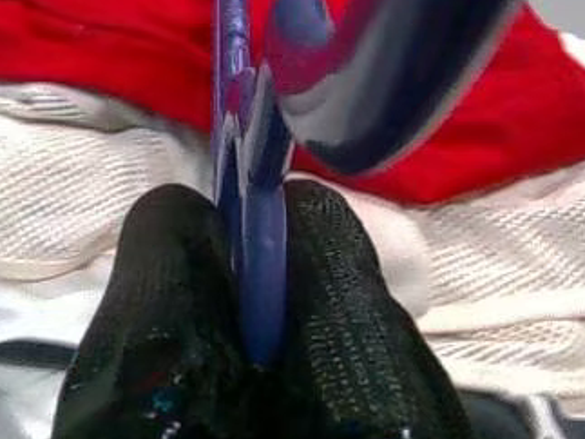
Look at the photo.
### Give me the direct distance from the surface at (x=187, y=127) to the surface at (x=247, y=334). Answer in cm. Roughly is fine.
About 19 cm

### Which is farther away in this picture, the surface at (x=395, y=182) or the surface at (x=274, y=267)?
The surface at (x=395, y=182)

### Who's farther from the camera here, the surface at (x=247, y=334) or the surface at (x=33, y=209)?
The surface at (x=33, y=209)

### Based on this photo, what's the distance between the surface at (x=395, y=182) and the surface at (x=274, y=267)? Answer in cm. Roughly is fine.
About 17 cm

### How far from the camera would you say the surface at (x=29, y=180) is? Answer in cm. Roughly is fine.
About 22 cm

